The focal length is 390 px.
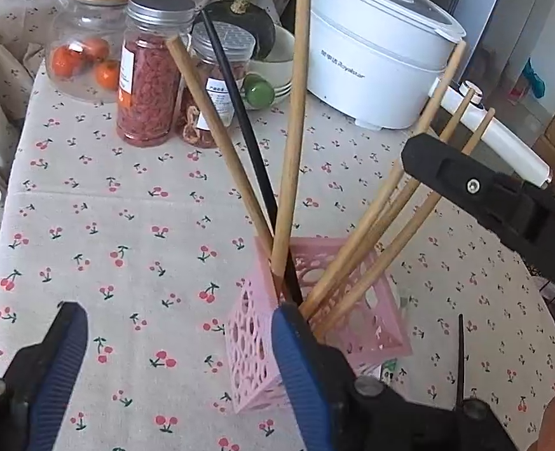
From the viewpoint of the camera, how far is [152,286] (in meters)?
0.273

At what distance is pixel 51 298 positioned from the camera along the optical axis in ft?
0.776

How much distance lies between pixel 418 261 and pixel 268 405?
0.758 feet

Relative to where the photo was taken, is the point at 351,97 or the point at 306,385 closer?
the point at 306,385

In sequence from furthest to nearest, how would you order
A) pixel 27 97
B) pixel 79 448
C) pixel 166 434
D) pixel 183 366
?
pixel 27 97 > pixel 183 366 > pixel 166 434 > pixel 79 448

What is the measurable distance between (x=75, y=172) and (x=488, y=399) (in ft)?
1.438

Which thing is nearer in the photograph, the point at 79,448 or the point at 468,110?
the point at 79,448

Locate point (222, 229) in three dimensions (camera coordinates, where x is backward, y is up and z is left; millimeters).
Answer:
(-329, -4, 47)

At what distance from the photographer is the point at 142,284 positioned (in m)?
0.271

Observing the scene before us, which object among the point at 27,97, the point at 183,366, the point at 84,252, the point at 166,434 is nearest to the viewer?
the point at 166,434

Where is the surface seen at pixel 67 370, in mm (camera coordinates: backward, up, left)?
(-87, -39, 53)

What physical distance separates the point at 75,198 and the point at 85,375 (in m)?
0.154

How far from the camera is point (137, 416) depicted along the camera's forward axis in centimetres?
21.1

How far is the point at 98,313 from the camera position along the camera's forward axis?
245mm

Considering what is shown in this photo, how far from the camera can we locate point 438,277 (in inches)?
15.15

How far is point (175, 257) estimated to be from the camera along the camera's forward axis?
0.296m

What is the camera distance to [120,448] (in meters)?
0.194

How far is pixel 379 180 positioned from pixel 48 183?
1.175 feet

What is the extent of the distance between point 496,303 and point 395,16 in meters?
0.336

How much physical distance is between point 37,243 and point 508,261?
1.718ft

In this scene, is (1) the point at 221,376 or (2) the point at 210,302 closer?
(1) the point at 221,376

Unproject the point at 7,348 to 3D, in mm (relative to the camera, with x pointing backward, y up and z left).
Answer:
(-201, -84, 170)

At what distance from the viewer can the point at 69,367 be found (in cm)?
8.9
